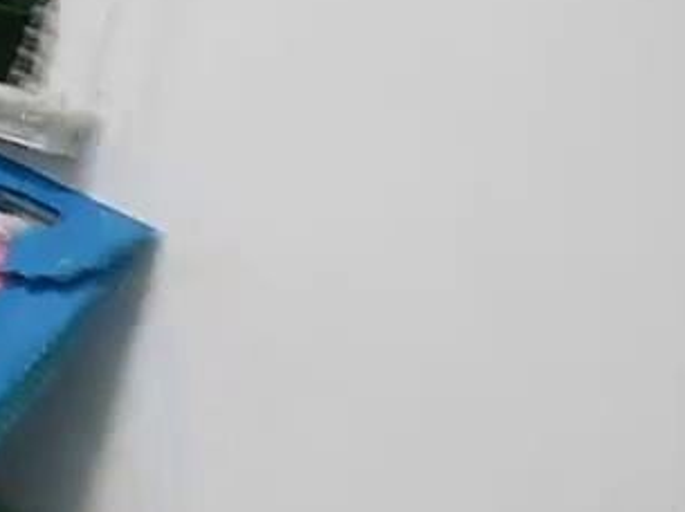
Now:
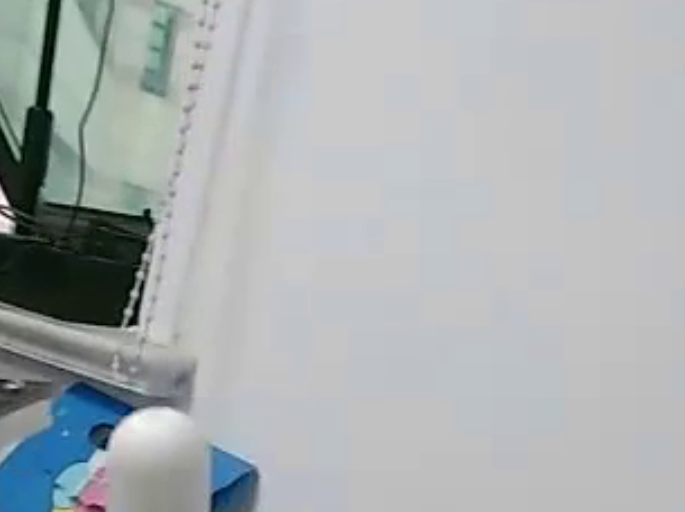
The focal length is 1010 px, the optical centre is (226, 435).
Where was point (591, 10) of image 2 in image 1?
out of view
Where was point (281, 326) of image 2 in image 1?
[199, 76]
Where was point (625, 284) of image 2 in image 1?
[577, 26]
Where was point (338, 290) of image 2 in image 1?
[264, 35]
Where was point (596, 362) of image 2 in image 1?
[537, 114]
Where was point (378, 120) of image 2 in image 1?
out of view
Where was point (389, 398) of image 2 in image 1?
[312, 156]
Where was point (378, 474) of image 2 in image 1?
[295, 239]
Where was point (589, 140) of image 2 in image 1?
out of view
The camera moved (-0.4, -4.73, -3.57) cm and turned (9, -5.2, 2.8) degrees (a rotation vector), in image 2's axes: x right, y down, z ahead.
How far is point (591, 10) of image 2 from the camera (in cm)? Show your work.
Match in image 1: out of view, so can't triangulate
Depth ~ 55.9 cm
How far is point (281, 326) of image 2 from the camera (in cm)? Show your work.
Match in image 1: (199, 76)
Lens distortion: small
Without the rotation = (199, 76) rotated by (-9, 5.2, -2.8) degrees = (277, 246)
Parallax in y = 246 - 326 = -80 px
Pixels from centre = 246 - 435 = -189 px
Depth = (focal length * move down - pixels from centre * move ahead) / parallax = (1010 * (-4.73) - (-189) * (-3.57)) / (-80) = (-4777.3 - 674.73) / (-80) = -5452.03 / (-80) = 68.2 cm
